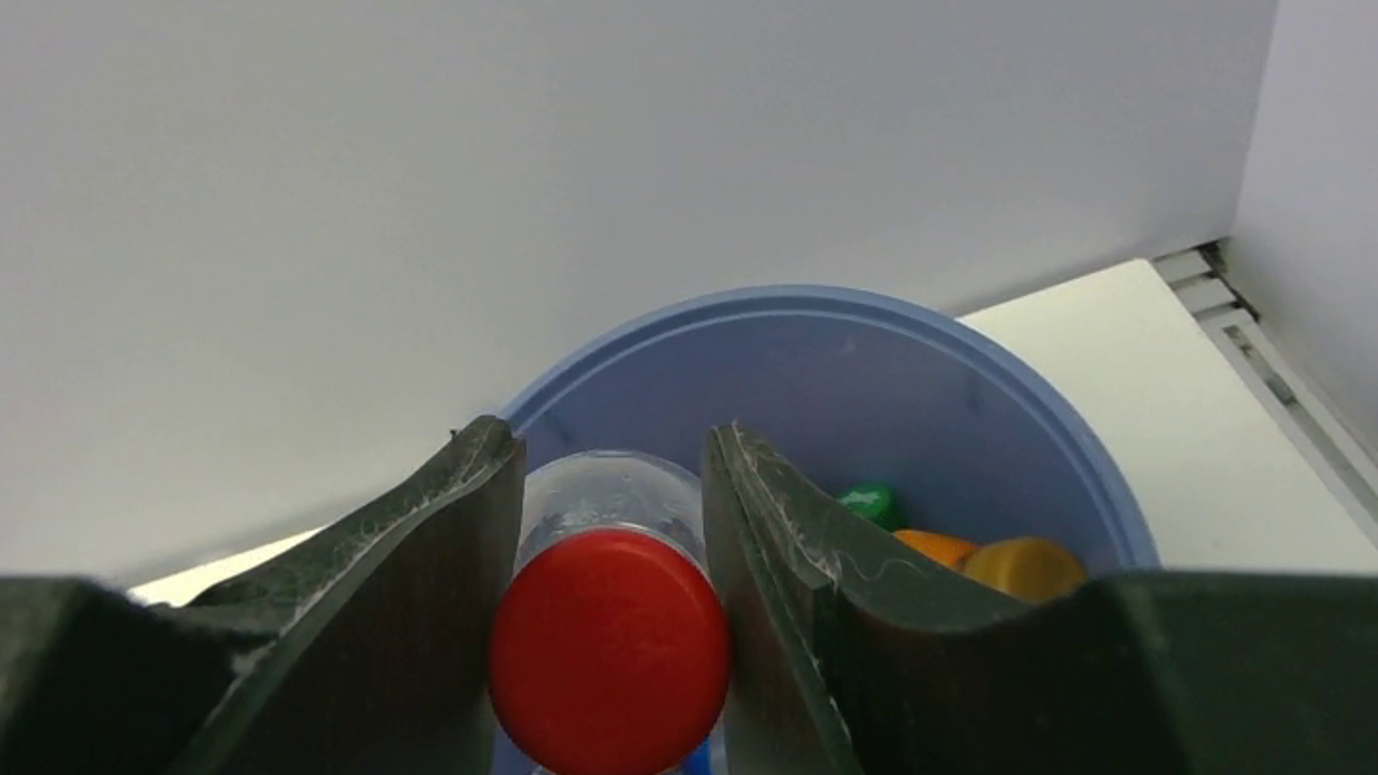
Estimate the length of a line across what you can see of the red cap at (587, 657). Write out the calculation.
Actual size ≈ 2.7 cm
Edges: (491, 657), (727, 657)
Apparent size = 727 - 491 = 236 px
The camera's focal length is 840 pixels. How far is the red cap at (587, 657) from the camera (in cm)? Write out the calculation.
Distance from the camera = focal length * actual size / apparent size = 840 * 2.7 / 236 = 9.6 cm
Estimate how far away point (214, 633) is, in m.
0.041
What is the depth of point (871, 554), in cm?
8.5
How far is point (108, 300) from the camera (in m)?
0.537
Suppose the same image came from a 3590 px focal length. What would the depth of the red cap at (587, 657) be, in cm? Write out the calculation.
Distance from the camera = focal length * actual size / apparent size = 3590 * 2.7 / 236 = 41.1 cm
